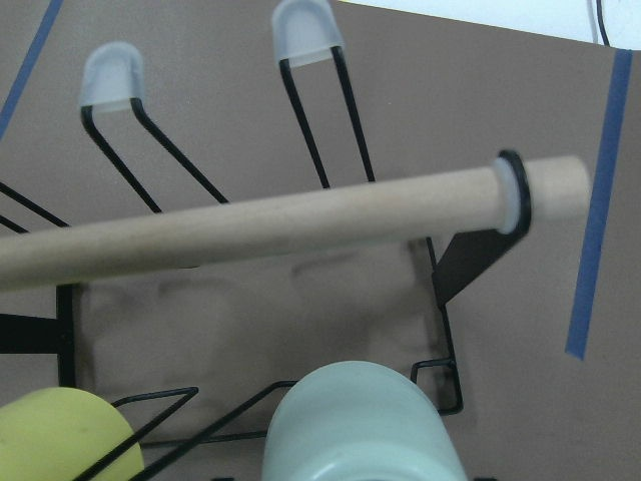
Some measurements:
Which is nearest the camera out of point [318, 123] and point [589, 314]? Closer: point [589, 314]
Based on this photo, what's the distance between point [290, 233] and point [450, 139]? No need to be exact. About 216 mm.
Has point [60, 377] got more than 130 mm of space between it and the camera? Yes
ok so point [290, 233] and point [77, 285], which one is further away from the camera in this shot Point [77, 285].
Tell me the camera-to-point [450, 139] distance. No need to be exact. Around 291 mm.
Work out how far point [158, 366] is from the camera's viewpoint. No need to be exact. Maybe 280 mm.
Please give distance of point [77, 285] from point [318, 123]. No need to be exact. Around 187 mm.
